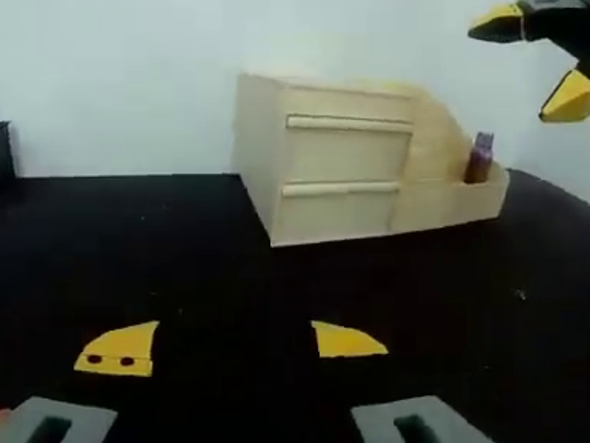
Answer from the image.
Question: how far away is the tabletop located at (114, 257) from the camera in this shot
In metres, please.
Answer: 0.25 metres

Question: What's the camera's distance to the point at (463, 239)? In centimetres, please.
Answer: 35 centimetres

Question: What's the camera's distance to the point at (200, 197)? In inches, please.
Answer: 15 inches

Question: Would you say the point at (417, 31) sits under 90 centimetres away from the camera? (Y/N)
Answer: Y

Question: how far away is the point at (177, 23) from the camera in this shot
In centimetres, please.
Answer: 35 centimetres

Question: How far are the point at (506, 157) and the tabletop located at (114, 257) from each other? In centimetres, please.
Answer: 84 centimetres

